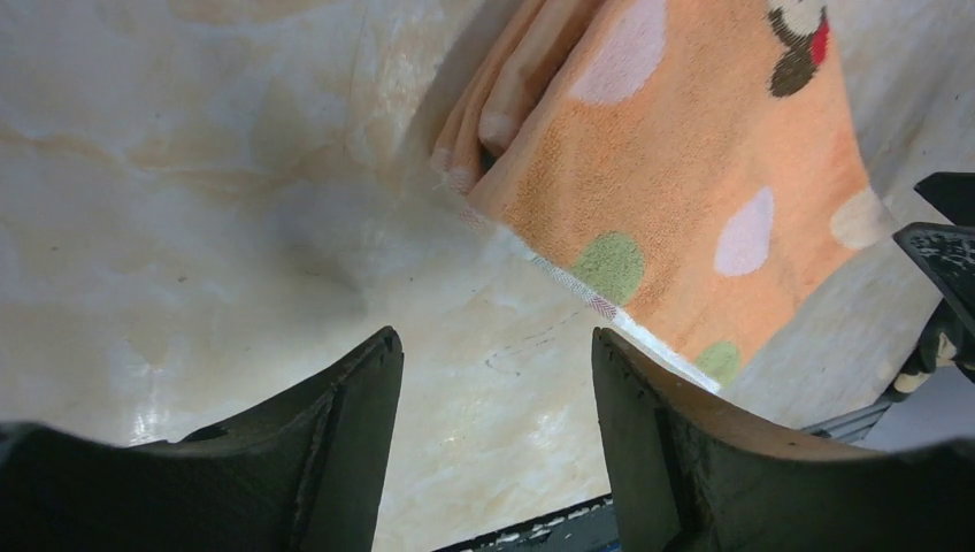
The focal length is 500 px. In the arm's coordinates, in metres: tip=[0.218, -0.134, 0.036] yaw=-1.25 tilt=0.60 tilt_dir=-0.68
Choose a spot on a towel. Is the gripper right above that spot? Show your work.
Towel: at (647, 138)
Where the gripper would land: (452, 292)
Offset right in the image ≈ 0.060 m
Offset up in the image ≈ 0.050 m
Image right, in the arm's axes = (cos(yaw), sin(yaw)) = (cos(-1.25), sin(-1.25)) = (0.315, -0.949)
Image up, in the arm's axes = (-sin(yaw), cos(yaw)) = (0.949, 0.315)
Move = offset right × image right + offset up × image up = 0.060 × (0.315, -0.949) + 0.050 × (0.949, 0.315) = (0.066, -0.041) m
Goal = tip + move = (0.218, -0.134) + (0.066, -0.041) = (0.284, -0.175) m
Distance to move = √(0.066² + (-0.041)²) = 0.078 m
Lined up (within 0.02 m)? 0.078 ≥ 0.02, so no
